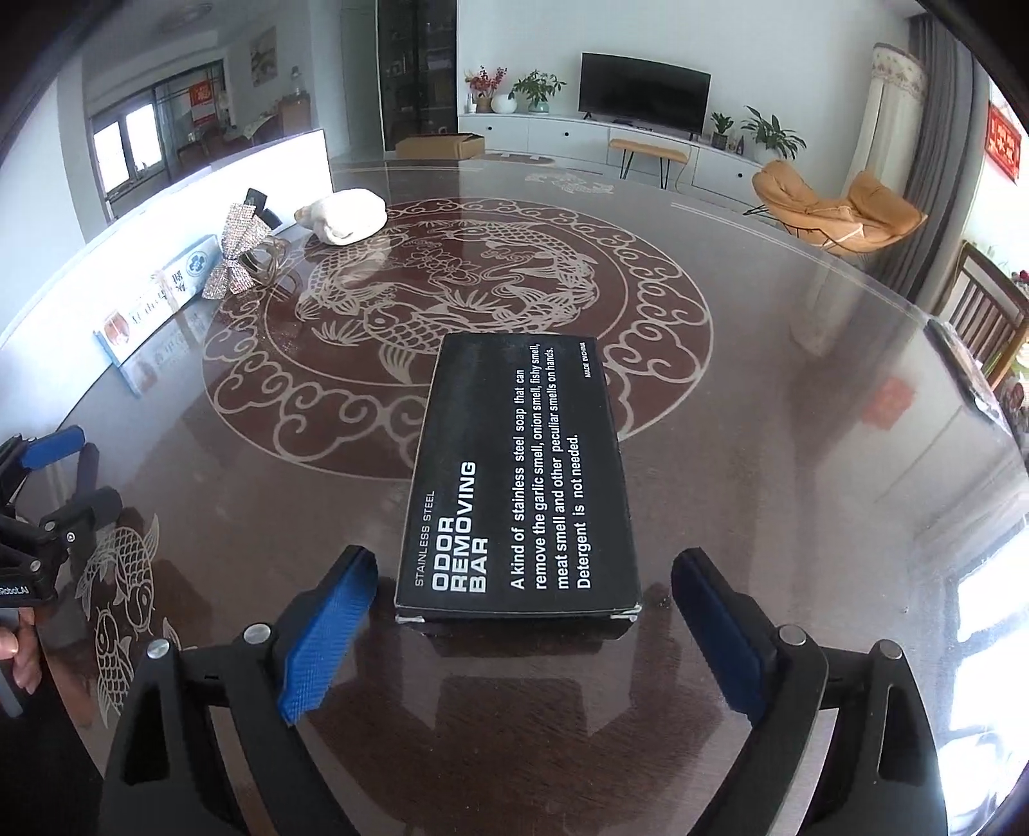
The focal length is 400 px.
the black box z distance from camera: 0.095 meters.
the black box aperture needed: 0.056 meters.
